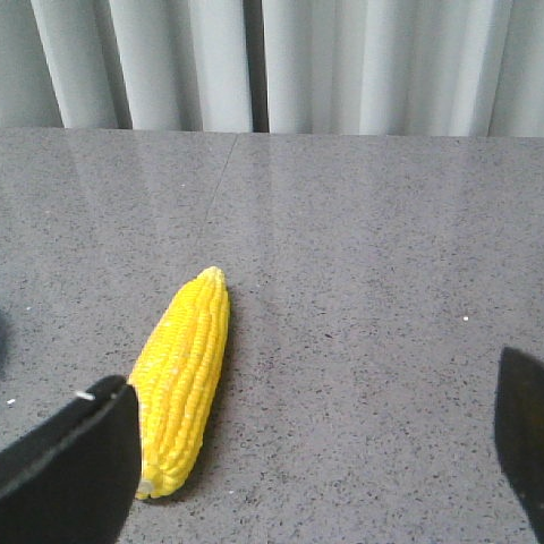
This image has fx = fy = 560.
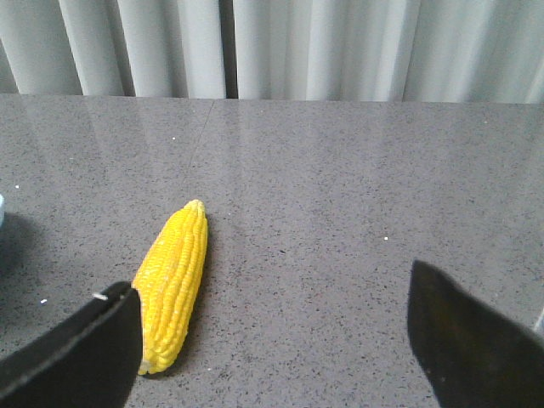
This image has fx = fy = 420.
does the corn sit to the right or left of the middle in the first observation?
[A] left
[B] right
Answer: A
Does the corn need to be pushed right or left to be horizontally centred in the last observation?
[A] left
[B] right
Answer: B
